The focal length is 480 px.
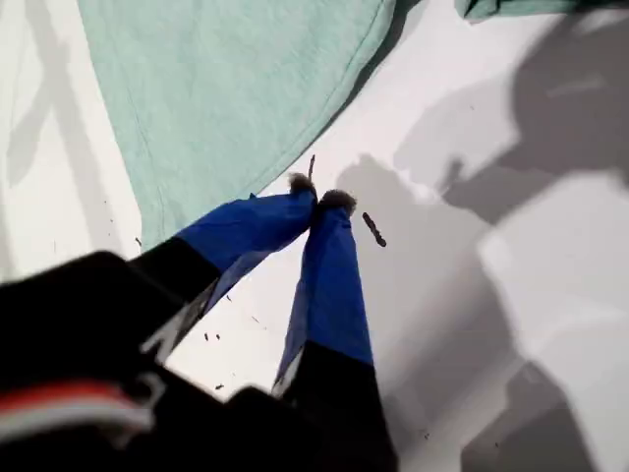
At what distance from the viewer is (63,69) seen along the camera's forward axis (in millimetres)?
339

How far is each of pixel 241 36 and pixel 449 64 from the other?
107 mm

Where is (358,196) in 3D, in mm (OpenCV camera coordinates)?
(20, -18, 211)

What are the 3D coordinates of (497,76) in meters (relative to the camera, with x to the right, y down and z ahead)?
(0.068, -0.058, 0.177)

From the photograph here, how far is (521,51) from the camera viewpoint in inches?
6.75

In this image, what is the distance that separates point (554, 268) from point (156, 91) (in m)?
0.226

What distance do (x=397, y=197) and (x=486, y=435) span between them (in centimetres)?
10.0

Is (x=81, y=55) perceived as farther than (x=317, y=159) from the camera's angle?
Yes

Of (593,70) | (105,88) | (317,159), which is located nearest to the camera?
(593,70)

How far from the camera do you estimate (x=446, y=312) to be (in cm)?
19.3

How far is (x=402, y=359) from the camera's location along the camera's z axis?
0.673 ft

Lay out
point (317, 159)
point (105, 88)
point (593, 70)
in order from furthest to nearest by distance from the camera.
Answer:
point (105, 88) > point (317, 159) > point (593, 70)

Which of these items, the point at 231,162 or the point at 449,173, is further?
the point at 231,162

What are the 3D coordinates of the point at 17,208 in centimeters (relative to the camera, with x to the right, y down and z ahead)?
(-23.6, -2.2, 39.0)

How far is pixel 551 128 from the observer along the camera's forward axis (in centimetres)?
16.8

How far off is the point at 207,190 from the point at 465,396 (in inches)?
6.36

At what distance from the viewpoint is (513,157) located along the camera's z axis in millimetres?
176

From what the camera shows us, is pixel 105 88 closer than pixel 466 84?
No

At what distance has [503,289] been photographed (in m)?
0.181

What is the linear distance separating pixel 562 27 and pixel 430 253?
0.299 feet

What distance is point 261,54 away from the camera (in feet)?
0.765

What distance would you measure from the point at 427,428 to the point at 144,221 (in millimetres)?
196

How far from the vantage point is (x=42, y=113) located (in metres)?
0.358
